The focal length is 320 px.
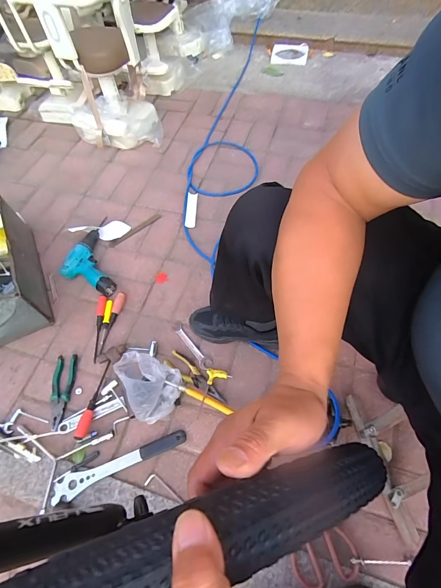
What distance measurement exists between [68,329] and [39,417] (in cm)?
23.5

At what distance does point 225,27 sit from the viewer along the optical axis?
5.254 feet

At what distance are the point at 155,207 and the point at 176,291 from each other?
1.162ft

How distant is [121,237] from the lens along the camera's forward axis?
3.489 ft

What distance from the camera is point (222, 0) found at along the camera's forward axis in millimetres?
1627

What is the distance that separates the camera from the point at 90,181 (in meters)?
1.209

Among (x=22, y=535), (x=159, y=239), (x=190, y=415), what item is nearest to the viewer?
(x=22, y=535)

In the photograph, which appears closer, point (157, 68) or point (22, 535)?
point (22, 535)

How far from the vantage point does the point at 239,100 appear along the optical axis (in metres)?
1.420

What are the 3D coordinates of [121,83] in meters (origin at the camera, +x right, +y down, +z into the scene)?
(-0.487, -1.040, 1.569)

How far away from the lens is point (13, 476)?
0.716 metres

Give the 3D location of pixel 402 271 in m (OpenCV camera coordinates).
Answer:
(0.242, -0.029, 0.422)

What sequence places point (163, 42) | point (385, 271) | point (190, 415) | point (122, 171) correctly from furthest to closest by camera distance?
point (163, 42), point (122, 171), point (190, 415), point (385, 271)

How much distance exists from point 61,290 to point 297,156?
0.970 meters

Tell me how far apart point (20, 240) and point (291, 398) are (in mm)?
962

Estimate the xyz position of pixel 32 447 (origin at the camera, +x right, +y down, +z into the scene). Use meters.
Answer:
(-0.436, 0.357, 0.736)

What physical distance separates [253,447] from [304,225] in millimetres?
213

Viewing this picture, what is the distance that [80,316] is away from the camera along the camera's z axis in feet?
3.005

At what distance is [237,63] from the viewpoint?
1617mm

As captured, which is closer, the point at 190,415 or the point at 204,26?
the point at 190,415

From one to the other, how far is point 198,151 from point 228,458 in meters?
1.247

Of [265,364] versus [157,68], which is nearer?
[265,364]

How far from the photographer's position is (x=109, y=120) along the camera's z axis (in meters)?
1.249
